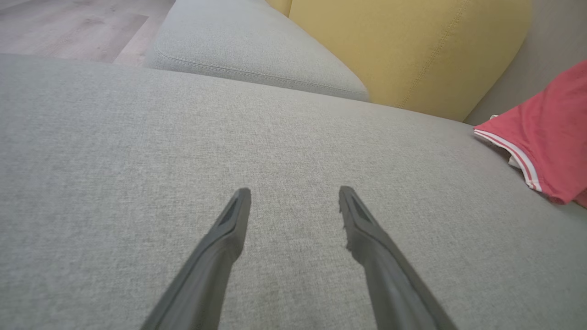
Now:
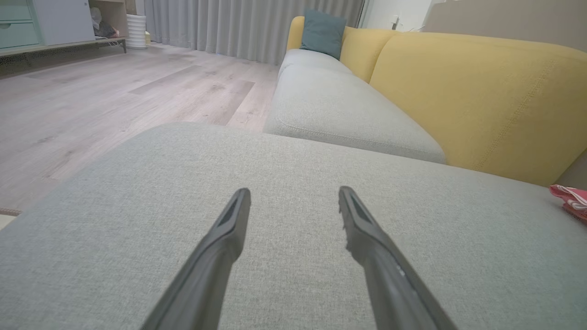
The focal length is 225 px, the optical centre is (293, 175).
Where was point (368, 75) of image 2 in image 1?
[287, 8]
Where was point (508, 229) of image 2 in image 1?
[448, 173]
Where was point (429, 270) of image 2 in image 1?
hidden
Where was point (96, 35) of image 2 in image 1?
out of view
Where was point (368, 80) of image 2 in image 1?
[286, 13]
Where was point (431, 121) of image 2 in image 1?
[354, 57]
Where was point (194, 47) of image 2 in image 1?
out of view
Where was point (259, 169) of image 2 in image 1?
[70, 120]
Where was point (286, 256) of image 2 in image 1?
[79, 309]
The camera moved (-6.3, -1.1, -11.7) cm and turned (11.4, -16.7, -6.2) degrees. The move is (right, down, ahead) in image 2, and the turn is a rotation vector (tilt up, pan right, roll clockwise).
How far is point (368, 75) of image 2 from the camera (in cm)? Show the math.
Match in image 1: (287, 8)
Lens distortion: small
Corrected for the turn = (287, 8) rotated by (-11.4, 16.7, 6.2) degrees = (366, 68)
Shift in y = 68 - 75 = -7 px, too small to triangulate
Depth: about 159.4 cm
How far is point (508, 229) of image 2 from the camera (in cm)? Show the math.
Match in image 1: (448, 173)
Lens distortion: too large to triangulate
Depth: about 30.4 cm
